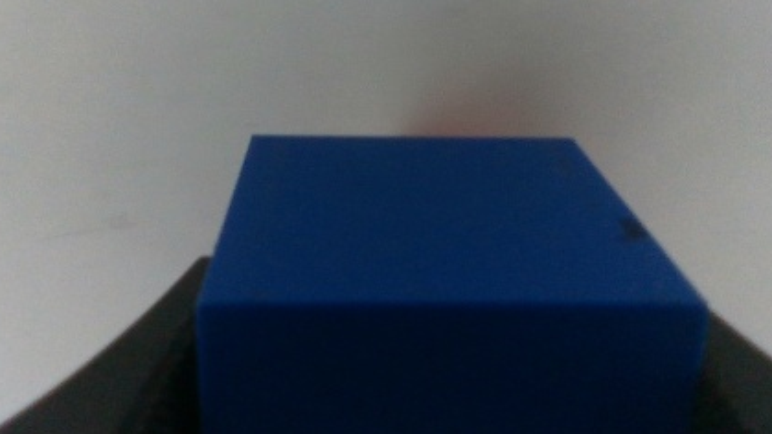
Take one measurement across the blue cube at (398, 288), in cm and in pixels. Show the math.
Physical span: about 6.1 cm
Edges: (204, 288), (692, 288)
Span in pixels = 692 - 204 = 488 px
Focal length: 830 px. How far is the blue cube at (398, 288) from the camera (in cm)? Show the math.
Depth = focal length * physical span / span in pixels = 830 * 6.1 / 488 = 10.4 cm
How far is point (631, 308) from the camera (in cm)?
10.4
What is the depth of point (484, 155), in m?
0.17
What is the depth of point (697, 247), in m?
0.29
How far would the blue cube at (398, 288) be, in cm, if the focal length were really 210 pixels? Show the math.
Depth = focal length * physical span / span in pixels = 210 * 6.1 / 488 = 2.6 cm
